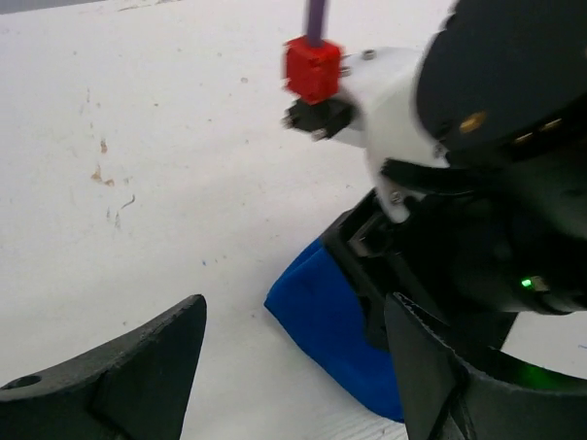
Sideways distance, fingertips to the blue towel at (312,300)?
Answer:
0.5 cm right
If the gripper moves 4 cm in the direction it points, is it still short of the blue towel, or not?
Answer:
yes
